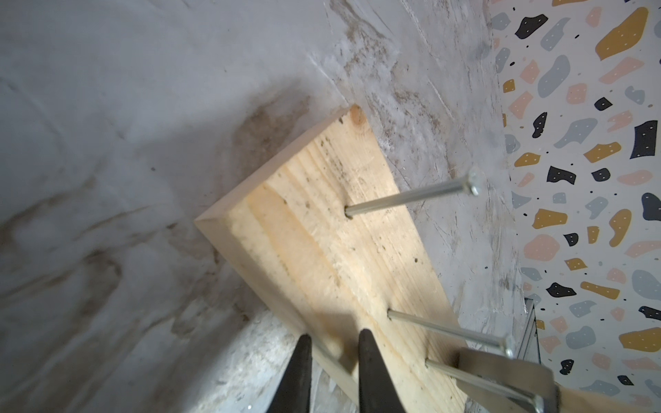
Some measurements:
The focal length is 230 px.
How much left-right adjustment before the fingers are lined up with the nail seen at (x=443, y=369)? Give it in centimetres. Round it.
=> Right 7 centimetres
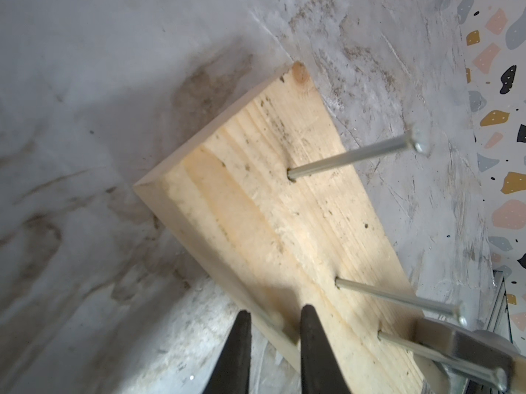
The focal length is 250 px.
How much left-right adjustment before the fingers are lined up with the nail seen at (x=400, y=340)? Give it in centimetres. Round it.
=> Right 7 centimetres
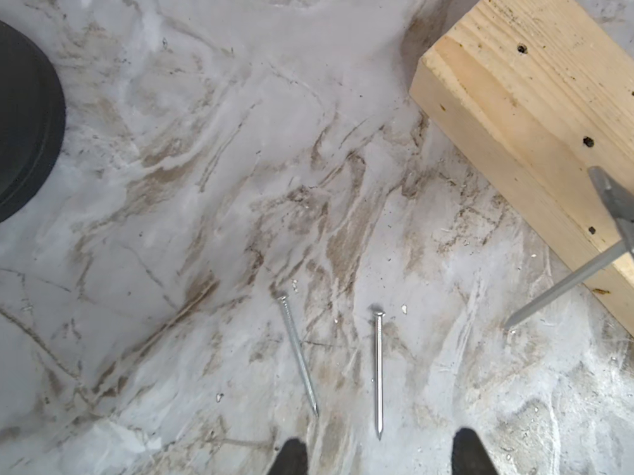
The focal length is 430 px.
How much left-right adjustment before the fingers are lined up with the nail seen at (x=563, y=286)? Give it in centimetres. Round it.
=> Right 9 centimetres
